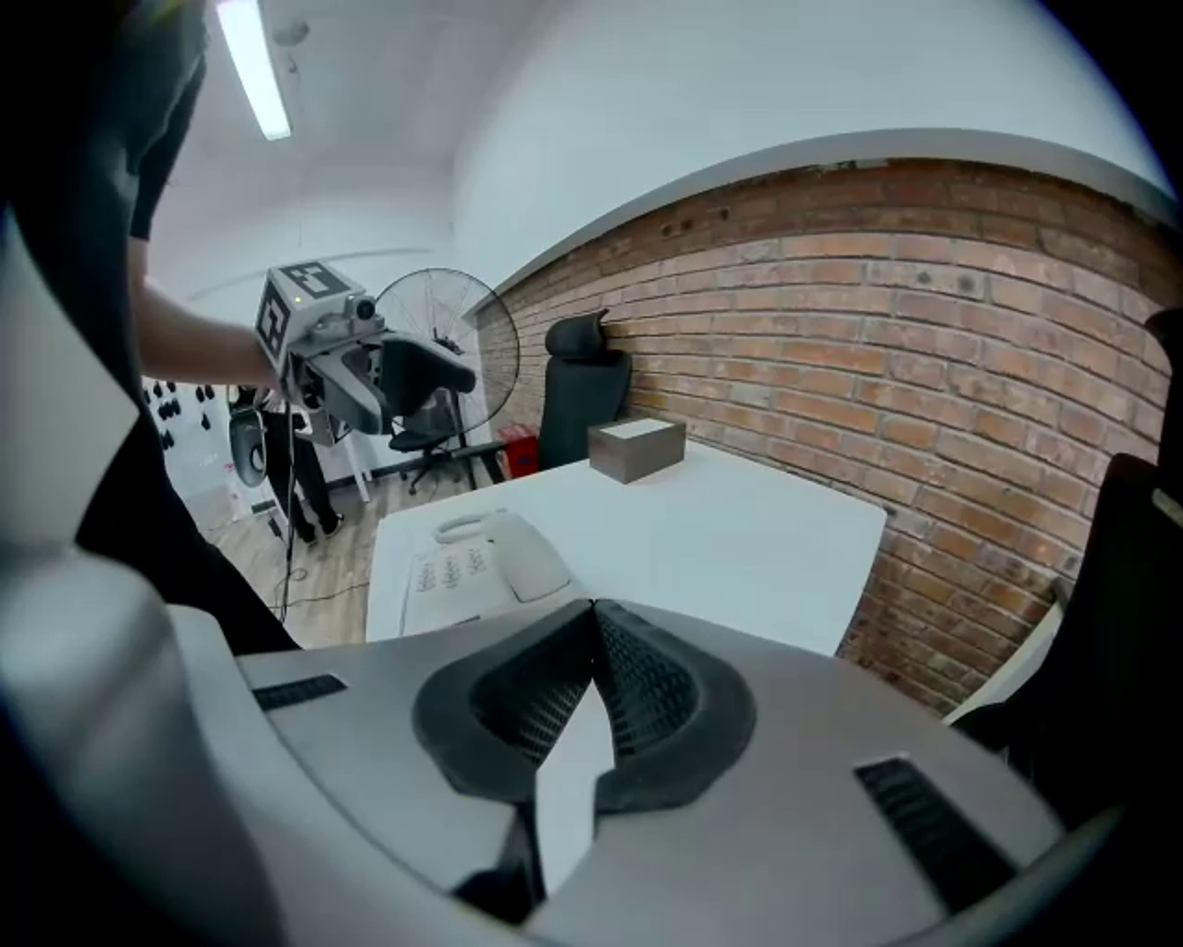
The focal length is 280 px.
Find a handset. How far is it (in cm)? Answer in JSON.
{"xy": [531, 566], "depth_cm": 24.9}
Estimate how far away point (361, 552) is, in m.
1.456
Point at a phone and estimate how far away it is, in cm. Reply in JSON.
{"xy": [487, 563], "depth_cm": 30.2}
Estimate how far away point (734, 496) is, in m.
0.514
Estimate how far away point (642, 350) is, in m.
0.914
